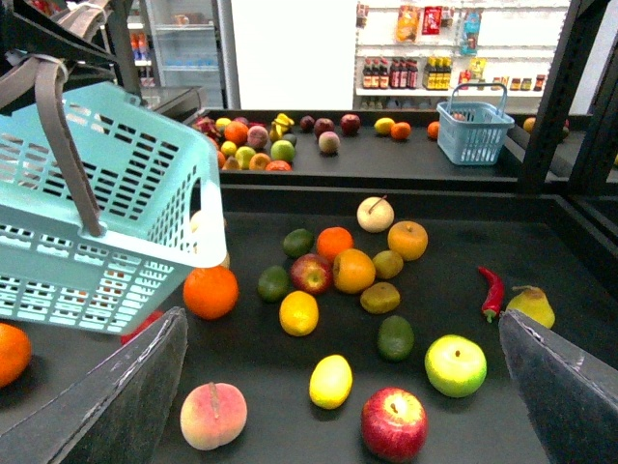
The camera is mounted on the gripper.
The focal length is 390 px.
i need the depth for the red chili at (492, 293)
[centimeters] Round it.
72 cm.
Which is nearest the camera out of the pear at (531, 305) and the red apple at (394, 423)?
The red apple.
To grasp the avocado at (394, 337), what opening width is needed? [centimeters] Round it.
6 cm.
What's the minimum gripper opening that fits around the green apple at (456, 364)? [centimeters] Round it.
9 cm.
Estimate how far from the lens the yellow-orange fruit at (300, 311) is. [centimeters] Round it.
65 cm.
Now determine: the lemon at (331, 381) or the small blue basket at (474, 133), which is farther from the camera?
The small blue basket.
